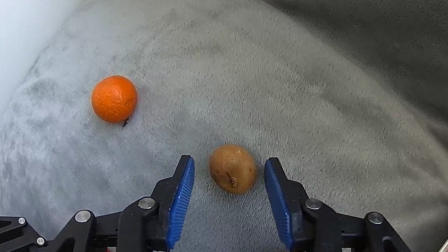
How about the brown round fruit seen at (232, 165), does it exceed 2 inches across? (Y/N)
N
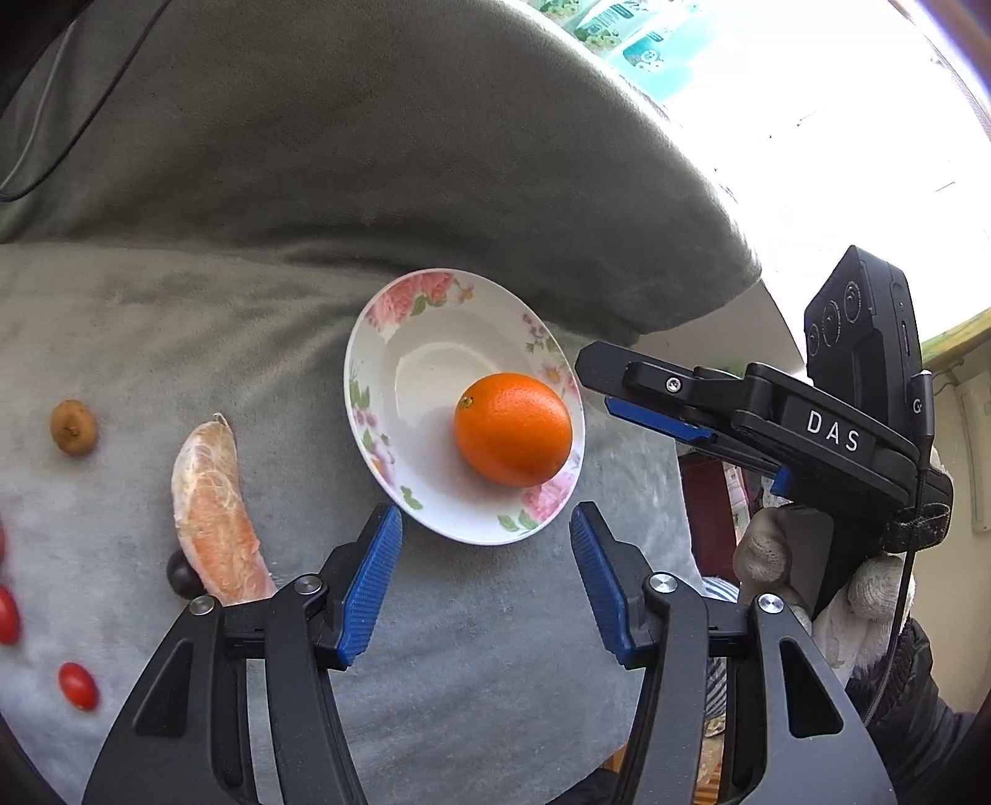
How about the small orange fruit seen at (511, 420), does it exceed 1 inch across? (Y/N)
Y
